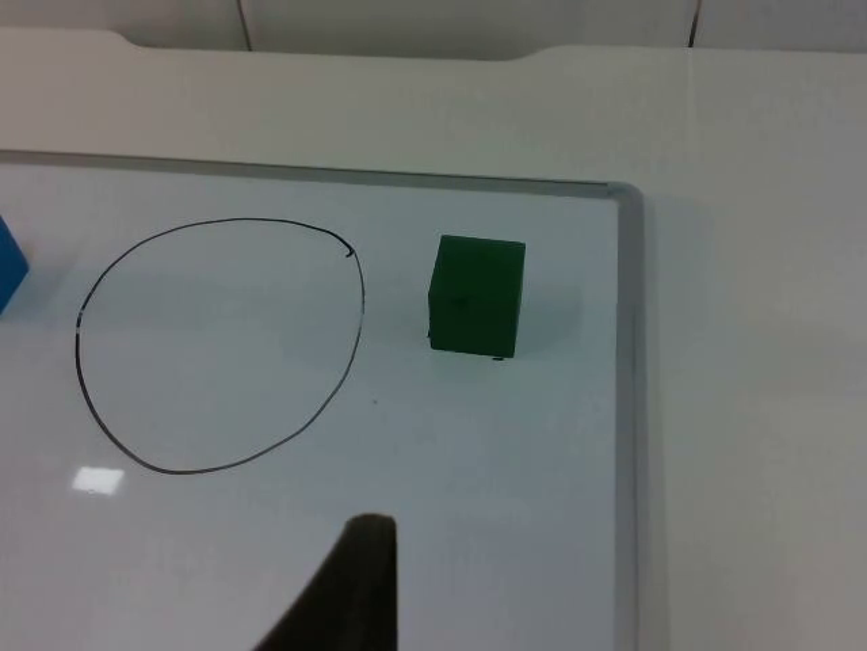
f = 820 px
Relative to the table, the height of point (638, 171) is 0.0 centimetres.
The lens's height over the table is 37.0 centimetres.
